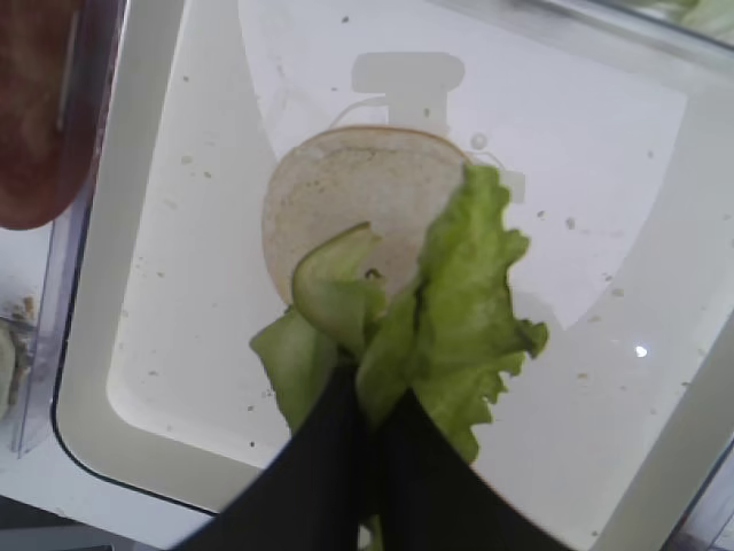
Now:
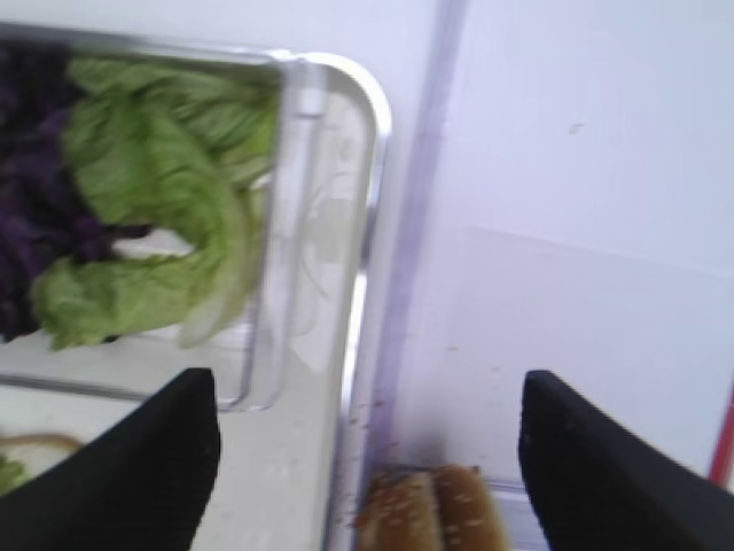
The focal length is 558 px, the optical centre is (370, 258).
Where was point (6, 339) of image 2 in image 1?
out of view
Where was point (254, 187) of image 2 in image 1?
out of view
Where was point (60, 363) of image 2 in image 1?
[463, 33]
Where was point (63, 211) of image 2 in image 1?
out of view
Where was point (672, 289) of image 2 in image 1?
out of view
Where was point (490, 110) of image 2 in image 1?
out of view
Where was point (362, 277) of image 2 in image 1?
out of view
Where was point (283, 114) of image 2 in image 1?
out of view
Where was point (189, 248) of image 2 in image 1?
out of view
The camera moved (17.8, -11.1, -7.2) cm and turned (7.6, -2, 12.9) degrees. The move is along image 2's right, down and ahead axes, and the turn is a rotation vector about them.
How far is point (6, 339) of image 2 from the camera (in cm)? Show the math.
Same point in image 1: out of view, so can't triangulate
Estimated depth ≈ 25.8 cm
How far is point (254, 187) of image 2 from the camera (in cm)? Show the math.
Same point in image 1: out of view, so can't triangulate
Estimated depth ≈ 24.8 cm
